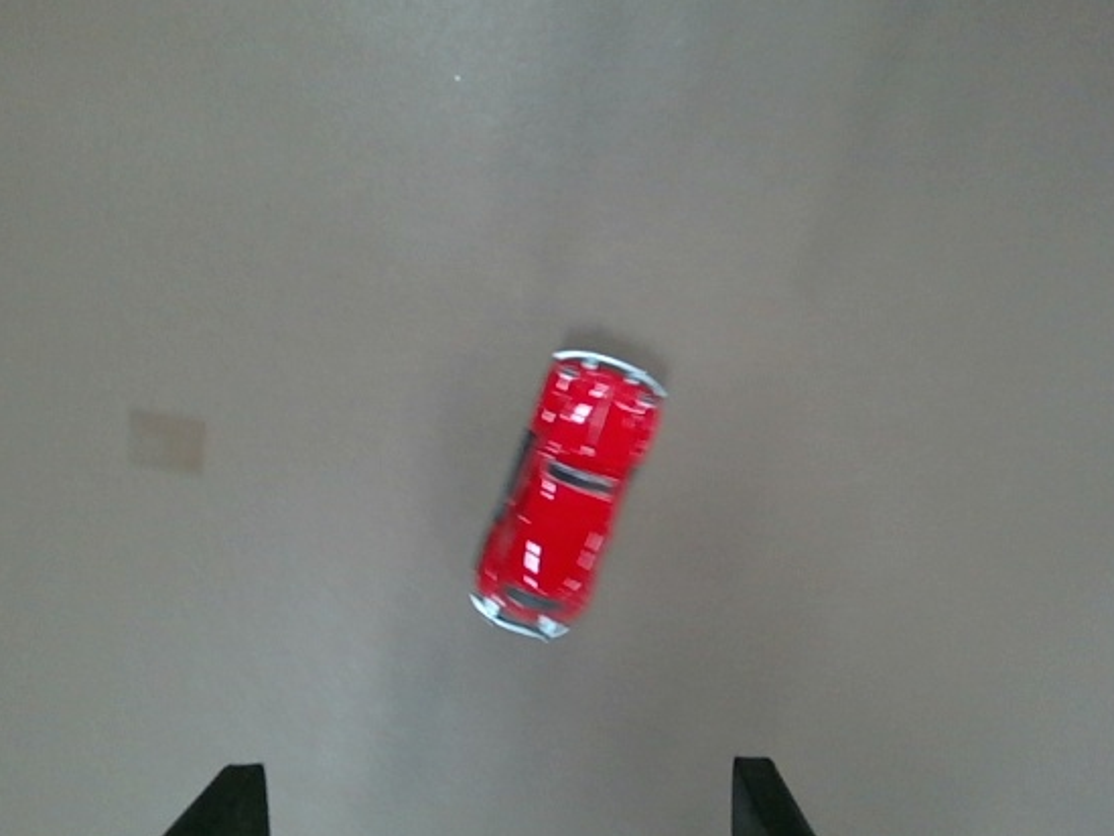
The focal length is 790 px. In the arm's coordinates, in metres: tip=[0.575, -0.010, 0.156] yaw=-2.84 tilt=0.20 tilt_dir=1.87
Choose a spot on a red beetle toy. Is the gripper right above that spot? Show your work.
Red beetle toy: pixel (573, 496)
Spot straight below the gripper: (526, 544)
Error right in the picture ≈ 0.018 m
Error up in the picture ≈ 0.020 m
Picture right, in the arm's axes = (cos(yaw), sin(yaw)) = (cos(-2.84), sin(-2.84)) = (-0.955, -0.297)
Picture up, in the arm's axes = (-sin(yaw), cos(yaw)) = (0.297, -0.955)
Move = error right * picture right + error up * picture up = 0.018 * (-0.955, -0.297) + 0.020 * (0.297, -0.955) = (-0.011, -0.024) m
Target = tip + move = (0.575, -0.010) + (-0.011, -0.024) = (0.564, -0.034) m
Length of the move = sqrt((-0.011)^2 + (-0.024)^2) = 0.026 m
Lined up (within 0.02 m)? 0.026 >= 0.02, so no
